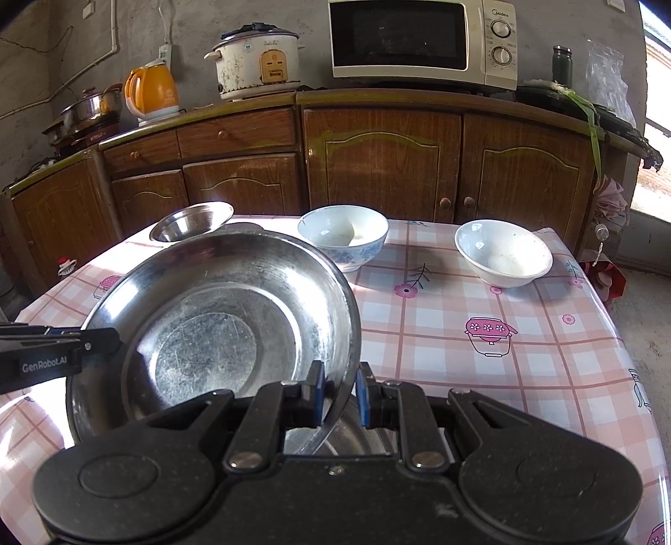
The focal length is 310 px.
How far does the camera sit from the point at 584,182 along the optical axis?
0.563 meters

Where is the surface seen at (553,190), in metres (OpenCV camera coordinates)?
(0.538, -0.259, 0.606)

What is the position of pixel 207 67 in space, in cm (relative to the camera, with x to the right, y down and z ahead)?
(-55.7, -98.5, 100.4)

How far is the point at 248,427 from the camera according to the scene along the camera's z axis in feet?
0.225

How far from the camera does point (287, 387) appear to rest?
97 millimetres

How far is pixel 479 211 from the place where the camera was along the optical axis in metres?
0.696

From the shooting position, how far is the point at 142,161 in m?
0.807

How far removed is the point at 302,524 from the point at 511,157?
78.0cm

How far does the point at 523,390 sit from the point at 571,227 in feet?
2.079

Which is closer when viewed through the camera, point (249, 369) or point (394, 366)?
point (249, 369)

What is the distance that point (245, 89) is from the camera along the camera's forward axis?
0.756 metres

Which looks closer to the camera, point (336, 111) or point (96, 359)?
point (96, 359)

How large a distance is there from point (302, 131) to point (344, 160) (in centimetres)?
12.9

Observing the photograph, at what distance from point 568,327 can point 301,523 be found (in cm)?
42.1

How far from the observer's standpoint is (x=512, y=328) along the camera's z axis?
13.55 inches

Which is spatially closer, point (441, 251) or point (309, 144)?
point (441, 251)

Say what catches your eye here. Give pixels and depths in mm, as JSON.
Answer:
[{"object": "plain white bowl", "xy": [504, 252], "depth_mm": 450}, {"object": "blue-patterned white bowl", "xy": [344, 235], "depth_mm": 490}]

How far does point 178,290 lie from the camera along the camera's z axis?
8.44 inches
